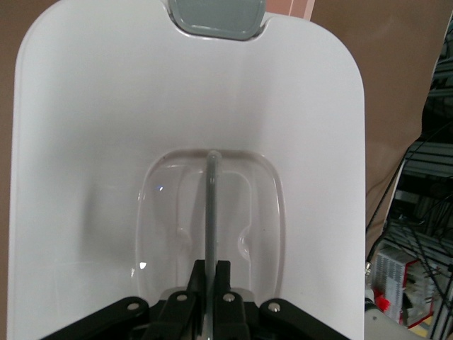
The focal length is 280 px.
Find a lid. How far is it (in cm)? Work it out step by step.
Position in the image: (85, 142)
Opposite edges: (12, 170), (364, 170)
Span in the image = 364 - 12 = 352 px
Actual span ≈ 24.0 cm
Depth = focal length · actual span / span in the image = 280 · 24.0 / 352 = 19.1 cm
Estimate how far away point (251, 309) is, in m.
0.115
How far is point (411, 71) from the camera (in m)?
0.693
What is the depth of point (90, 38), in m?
0.169
